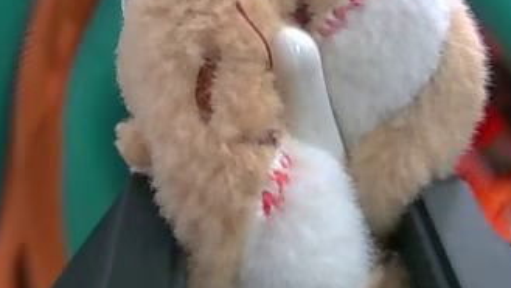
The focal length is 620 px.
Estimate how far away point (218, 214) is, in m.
0.068
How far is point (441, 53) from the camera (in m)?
0.076
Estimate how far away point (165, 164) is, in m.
0.070
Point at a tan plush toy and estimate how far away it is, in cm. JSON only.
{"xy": [303, 72], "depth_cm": 7.4}
